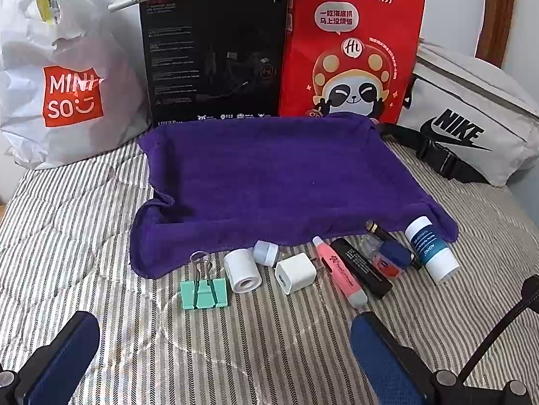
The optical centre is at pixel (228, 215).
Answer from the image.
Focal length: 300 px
in camera coordinates (x right, y down, z forward), what is the position of the green binder clip? use inches.
Answer: (-0.8, 2.3, 10.5)
Give the 3D coordinates of the white roll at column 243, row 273 relative to the camera origin, in inches, with the axis convention x right, y down, z forward.
Answer: (0.6, 1.6, 10.4)
